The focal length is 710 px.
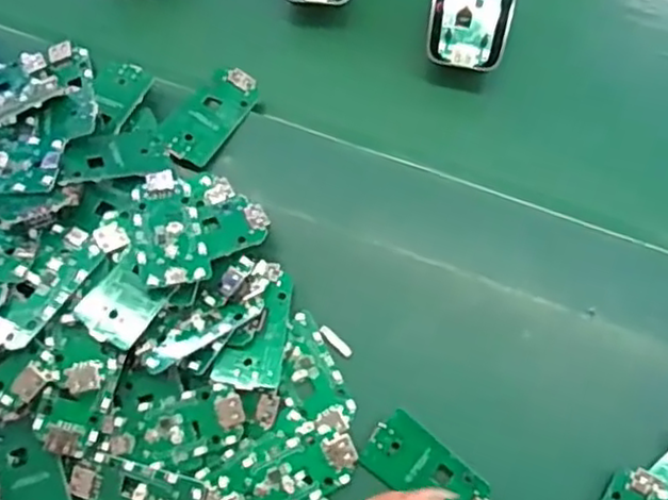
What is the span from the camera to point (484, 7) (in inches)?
15.84

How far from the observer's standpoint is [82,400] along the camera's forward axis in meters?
0.338

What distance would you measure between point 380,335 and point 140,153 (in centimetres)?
15.8

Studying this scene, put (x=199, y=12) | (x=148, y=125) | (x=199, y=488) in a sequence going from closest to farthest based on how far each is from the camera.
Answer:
(x=199, y=488) → (x=148, y=125) → (x=199, y=12)

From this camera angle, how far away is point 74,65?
1.347ft

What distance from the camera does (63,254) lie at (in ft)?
1.123

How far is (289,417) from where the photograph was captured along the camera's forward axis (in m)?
0.347

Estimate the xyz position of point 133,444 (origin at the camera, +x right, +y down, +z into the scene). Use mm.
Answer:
(-94, 91, 341)

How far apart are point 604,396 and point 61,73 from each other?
33.8 cm

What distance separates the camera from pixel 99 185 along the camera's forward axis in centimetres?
36.7

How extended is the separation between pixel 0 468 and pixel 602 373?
0.294 meters

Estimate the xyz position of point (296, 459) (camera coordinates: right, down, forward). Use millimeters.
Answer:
(-17, 98, 337)

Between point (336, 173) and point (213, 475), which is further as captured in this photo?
point (336, 173)

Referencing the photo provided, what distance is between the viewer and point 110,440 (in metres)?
0.341

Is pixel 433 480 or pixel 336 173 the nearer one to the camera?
pixel 433 480

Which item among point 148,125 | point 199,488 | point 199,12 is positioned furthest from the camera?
point 199,12

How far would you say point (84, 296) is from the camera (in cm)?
33.9

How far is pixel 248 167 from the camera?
1.285 ft

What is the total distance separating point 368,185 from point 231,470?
0.162m

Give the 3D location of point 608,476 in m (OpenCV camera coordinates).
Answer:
(0.130, 0.107, 0.334)

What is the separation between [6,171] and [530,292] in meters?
0.267

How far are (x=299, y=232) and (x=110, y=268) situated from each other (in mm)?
97
